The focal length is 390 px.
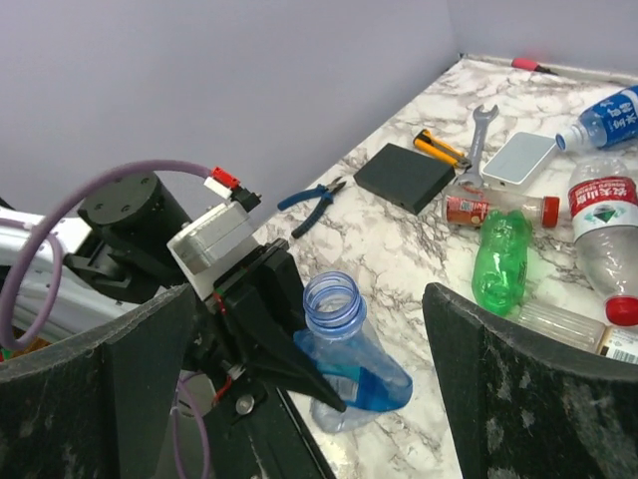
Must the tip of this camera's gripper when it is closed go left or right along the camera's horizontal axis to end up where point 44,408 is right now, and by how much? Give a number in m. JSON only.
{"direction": "left", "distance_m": 0.044}

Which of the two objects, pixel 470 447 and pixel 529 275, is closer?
pixel 470 447

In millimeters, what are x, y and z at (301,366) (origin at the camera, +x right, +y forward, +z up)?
(-15, 284, -90)

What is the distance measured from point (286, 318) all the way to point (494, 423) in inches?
8.35

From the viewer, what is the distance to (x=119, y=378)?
9.5 centimetres

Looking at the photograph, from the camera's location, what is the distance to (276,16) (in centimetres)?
68.3

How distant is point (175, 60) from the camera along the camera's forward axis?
2.095 ft

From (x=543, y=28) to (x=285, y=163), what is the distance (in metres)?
0.544

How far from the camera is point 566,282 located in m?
0.471

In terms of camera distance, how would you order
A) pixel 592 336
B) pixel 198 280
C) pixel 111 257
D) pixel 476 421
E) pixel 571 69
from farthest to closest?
pixel 571 69 → pixel 592 336 → pixel 111 257 → pixel 198 280 → pixel 476 421

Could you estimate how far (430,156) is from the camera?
711 millimetres

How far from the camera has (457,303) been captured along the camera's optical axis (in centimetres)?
11.8

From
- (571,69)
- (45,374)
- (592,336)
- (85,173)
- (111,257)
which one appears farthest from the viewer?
(571,69)

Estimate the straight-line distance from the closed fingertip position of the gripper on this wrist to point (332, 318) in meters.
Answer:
0.068

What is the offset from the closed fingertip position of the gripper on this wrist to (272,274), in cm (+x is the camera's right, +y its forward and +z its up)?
(-2.9, 12.9, -0.4)

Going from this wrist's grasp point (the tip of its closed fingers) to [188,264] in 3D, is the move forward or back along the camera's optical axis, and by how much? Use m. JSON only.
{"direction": "forward", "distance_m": 0.091}

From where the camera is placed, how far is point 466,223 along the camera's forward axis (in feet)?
1.834

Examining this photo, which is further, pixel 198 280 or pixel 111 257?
pixel 111 257

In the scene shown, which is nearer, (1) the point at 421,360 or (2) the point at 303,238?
(1) the point at 421,360

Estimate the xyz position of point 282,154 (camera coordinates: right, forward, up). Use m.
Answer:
(-0.083, 0.816, 0.184)

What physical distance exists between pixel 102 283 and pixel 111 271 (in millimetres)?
16

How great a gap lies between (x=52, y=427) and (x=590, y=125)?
0.664 meters

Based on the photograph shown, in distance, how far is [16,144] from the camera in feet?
1.909

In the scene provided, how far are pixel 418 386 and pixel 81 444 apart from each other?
0.451 meters

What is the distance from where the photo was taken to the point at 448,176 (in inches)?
25.45

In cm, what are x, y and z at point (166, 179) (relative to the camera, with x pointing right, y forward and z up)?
(-29.0, 72.7, 11.8)

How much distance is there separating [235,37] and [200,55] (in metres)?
0.069
